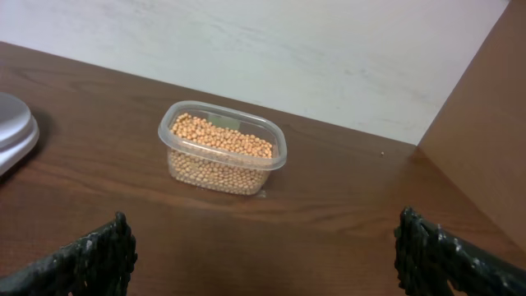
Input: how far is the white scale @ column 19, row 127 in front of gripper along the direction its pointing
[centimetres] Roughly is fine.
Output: Still 20 centimetres.
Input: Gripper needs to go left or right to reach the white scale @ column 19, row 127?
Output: Going by the photo, left.
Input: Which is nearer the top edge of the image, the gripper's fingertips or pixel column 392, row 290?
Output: The gripper's fingertips are closer to the top edge than pixel column 392, row 290.
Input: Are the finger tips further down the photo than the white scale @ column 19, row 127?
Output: Yes.
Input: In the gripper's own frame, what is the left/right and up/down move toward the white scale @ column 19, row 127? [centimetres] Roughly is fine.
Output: Move 27 centimetres left and 3 centimetres down.
